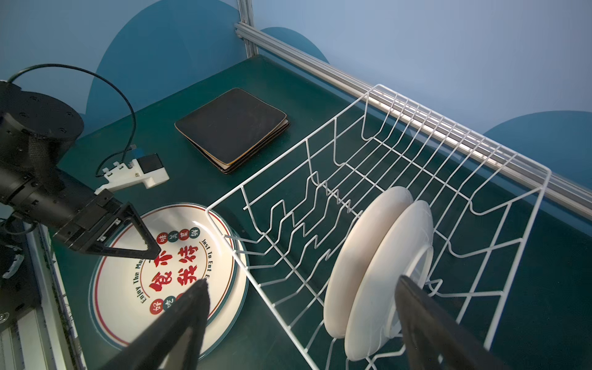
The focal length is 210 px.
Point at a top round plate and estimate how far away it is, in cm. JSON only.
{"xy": [136, 288], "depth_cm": 33.5}
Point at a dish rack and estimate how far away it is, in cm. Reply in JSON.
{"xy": [297, 207], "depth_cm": 41.9}
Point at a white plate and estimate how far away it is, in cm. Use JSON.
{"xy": [368, 232], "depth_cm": 21.3}
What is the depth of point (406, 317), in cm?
8.1
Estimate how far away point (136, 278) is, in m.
0.342
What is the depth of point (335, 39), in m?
0.575
